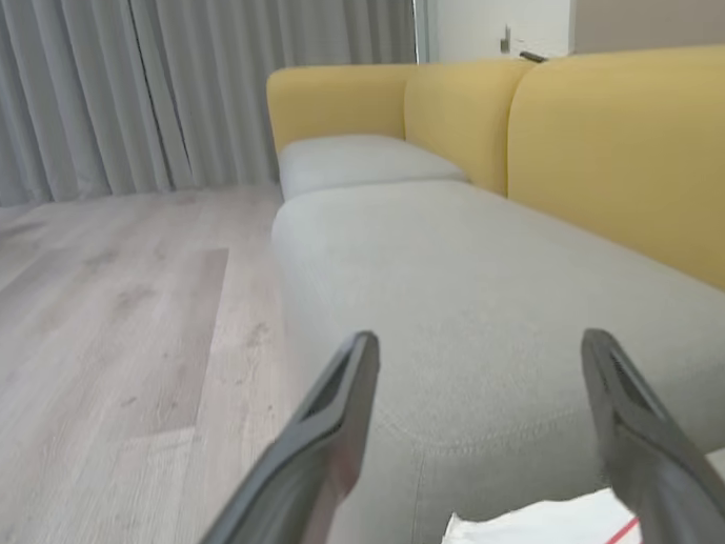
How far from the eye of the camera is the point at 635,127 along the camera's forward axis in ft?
2.968

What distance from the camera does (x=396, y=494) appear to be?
47.3 centimetres

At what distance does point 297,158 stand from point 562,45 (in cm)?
105.3

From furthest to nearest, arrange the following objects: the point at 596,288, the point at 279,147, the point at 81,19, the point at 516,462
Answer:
the point at 81,19 → the point at 279,147 → the point at 596,288 → the point at 516,462

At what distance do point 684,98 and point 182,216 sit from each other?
240.4 centimetres

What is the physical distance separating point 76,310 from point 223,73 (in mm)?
1969

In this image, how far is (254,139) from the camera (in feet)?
11.091

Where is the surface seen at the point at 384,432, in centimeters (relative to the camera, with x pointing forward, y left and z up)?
(50.3, -2.2, -15.8)

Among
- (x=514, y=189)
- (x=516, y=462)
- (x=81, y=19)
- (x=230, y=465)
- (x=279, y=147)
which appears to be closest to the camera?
(x=516, y=462)

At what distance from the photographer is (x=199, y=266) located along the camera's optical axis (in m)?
2.032

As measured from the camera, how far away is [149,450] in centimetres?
104.9

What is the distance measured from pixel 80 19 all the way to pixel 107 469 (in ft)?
9.305

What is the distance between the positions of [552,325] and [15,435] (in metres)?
1.117

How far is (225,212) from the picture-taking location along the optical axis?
2.778 metres

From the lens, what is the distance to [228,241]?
7.496 feet

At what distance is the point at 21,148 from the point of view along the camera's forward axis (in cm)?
319.6

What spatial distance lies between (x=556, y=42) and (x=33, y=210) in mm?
2809

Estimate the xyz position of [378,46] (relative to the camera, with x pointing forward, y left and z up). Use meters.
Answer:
(3.315, -0.111, 1.393)

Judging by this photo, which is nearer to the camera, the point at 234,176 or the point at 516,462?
the point at 516,462

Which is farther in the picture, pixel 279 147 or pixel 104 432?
pixel 279 147

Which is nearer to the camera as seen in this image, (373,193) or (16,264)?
(373,193)

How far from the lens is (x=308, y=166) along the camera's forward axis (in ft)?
6.225

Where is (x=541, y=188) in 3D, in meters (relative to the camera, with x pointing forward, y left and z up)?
(1.301, -0.466, 0.221)
